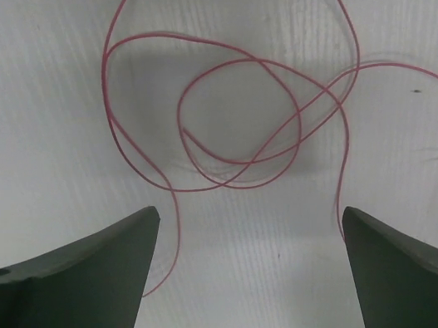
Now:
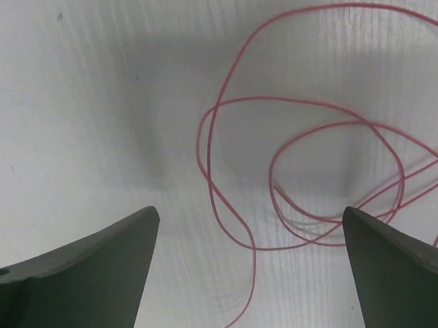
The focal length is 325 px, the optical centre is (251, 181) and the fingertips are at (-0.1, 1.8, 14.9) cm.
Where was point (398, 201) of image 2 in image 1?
[298, 135]
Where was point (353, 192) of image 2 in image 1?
[257, 130]
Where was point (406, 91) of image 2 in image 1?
[285, 27]
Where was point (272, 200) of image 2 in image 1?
[184, 145]
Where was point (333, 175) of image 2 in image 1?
[236, 114]
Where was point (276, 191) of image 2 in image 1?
[186, 135]
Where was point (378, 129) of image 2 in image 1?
[268, 65]
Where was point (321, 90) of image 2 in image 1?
[211, 30]
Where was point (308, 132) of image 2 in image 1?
[206, 72]
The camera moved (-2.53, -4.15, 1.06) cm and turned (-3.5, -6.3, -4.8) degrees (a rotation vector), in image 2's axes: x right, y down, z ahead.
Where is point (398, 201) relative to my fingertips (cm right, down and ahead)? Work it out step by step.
In image 1: (298, 135)
Lens distortion: small
Without the rotation = (298, 135) rotated by (3.5, 6.3, 4.8) degrees = (341, 119)
Shift in y = 119 − 201 = -82 px
Pixels from centre = 119 − 181 = -62 px
Depth = (focal length × move down − pixels from centre × move ahead) ÷ shift = (325 × (-4.15) − (-62) × 1.06) ÷ (-82) = (-1348.75 − (-65.72)) ÷ (-82) = -1283.03 ÷ (-82) = 15.6 cm
Right of the camera = (x − centre x) × depth ÷ focal length = (398 − 251) × 15.6 ÷ 325 = 7.1 cm
Down from the camera = (y − centre y) × depth ÷ focal length = (201 − 181) × 15.6 ÷ 325 = 1.0 cm
From the fingertips = (right, down, depth) − fingertips = (7.1, 1.0, 15.6) − (-0.1, 1.8, 14.9) = (7.2, -0.8, 0.7) cm
Is that point where the fingertips would close? no
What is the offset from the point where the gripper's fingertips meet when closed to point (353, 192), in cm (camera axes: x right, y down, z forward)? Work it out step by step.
In image 1: (257, 130)
Lens distortion: small
Without the rotation = (257, 130) rotated by (3.5, 6.3, 4.8) degrees = (298, 111)
Shift in y = 111 − 192 = -81 px
Pixels from centre = 111 − 181 = -70 px
Depth = (focal length × move down − pixels from centre × move ahead) ÷ shift = (325 × (-4.15) − (-70) × 1.06) ÷ (-81) = (-1348.75 − (-74.2)) ÷ (-81) = -1274.55 ÷ (-81) = 15.7 cm
Right of the camera = (x − centre x) × depth ÷ focal length = (353 − 251) × 15.7 ÷ 325 = 4.9 cm
Down from the camera = (y − centre y) × depth ÷ focal length = (192 − 181) × 15.7 ÷ 325 = 0.5 cm
From the fingertips = (right, down, depth) − fingertips = (4.9, 0.5, 15.7) − (-0.1, 1.8, 14.9) = (5.0, -1.3, 0.8) cm
Is that point where the fingertips would close? no
